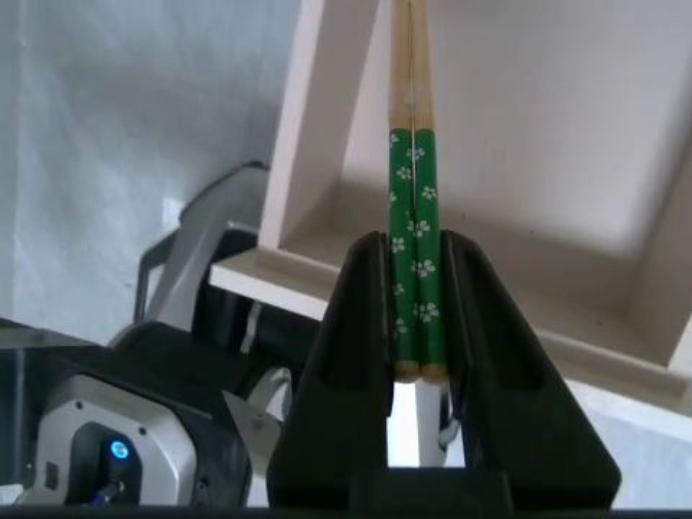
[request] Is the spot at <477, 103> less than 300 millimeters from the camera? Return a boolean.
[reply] False
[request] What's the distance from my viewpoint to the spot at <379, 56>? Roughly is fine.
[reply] 481 millimeters
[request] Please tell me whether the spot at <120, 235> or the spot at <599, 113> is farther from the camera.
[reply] The spot at <120, 235>
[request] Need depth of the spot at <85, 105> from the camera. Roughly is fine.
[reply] 1045 millimeters
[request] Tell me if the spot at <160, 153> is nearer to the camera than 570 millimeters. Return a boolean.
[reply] False
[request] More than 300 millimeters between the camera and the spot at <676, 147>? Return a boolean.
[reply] True
